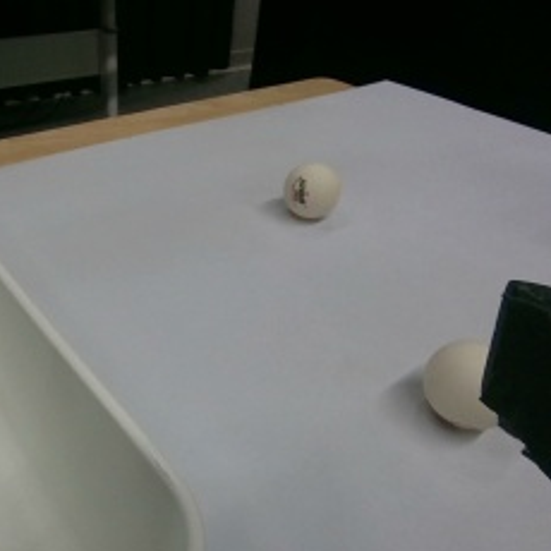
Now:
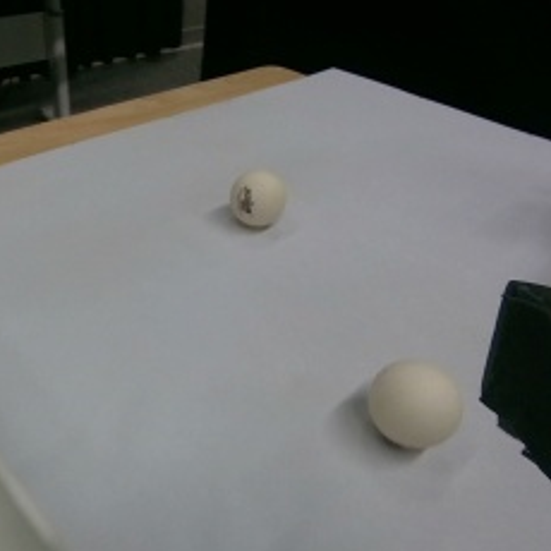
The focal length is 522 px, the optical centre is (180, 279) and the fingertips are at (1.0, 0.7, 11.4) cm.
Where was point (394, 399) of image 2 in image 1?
[450, 379]
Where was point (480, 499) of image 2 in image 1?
[541, 486]
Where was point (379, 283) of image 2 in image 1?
[433, 277]
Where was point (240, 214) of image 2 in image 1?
[294, 205]
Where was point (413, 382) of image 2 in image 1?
[469, 361]
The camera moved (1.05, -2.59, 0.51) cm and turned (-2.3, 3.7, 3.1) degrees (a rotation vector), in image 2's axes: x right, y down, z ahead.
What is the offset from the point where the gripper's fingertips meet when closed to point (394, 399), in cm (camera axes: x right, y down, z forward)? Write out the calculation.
Same point in image 1: (450, 379)
Lens distortion: small
Without the rotation = (450, 379) rotated by (2.3, -3.7, -3.1) degrees = (411, 341)
Disparity in y = 341 − 399 = -58 px
Pixels from centre = 341 − 279 = 62 px
Depth = (focal length × move down − pixels from centre × move ahead) / disparity = (522 × (-2.59) − 62 × 0.51) / (-58) = (-1351.98 − 31.62) / (-58) = -1383.6 / (-58) = 23.9 cm
Right of the camera = (x − centre x) × depth / focal length = (394 − 180) × 23.9 / 522 = 9.8 cm
Down from the camera = (y − centre y) × depth / focal length = (399 − 279) × 23.9 / 522 = 5.5 cm
Offset = (right, down, depth) − fingertips = (9.8, 5.5, 23.9) − (1.0, 0.7, 11.4) = (8.8, 4.8, 12.5) cm
Between the fingers? no
